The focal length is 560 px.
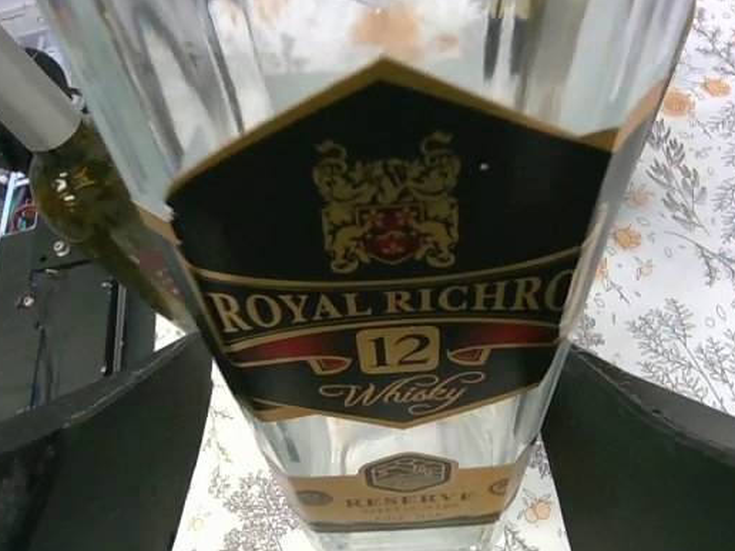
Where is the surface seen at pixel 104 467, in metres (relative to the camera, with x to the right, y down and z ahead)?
(-0.043, 0.032, 0.091)

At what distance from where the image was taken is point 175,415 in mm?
123

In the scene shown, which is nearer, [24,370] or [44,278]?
[24,370]

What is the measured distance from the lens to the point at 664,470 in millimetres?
80

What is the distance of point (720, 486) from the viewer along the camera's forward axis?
0.220 ft

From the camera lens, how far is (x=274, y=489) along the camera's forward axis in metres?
0.389

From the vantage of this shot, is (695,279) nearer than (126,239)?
No

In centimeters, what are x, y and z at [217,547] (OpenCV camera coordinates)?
(-10.2, 18.5, 37.8)

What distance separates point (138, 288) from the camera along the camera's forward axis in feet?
1.096

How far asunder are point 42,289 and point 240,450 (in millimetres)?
246

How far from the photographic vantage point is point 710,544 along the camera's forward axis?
0.227 ft

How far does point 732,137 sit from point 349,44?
0.502 metres

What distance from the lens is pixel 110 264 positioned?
0.310 metres

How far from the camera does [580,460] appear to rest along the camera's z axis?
112 millimetres

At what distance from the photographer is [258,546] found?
0.374m

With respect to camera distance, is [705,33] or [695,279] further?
[705,33]

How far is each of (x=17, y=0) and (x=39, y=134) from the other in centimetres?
61.5

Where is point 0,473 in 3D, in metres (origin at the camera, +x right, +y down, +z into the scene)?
(-0.044, 0.024, 0.067)

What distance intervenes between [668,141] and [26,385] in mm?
567

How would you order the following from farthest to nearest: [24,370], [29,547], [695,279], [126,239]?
[24,370], [695,279], [126,239], [29,547]

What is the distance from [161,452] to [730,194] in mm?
462

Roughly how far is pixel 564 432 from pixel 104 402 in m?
0.093

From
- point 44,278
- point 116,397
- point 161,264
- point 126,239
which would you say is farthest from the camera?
point 44,278
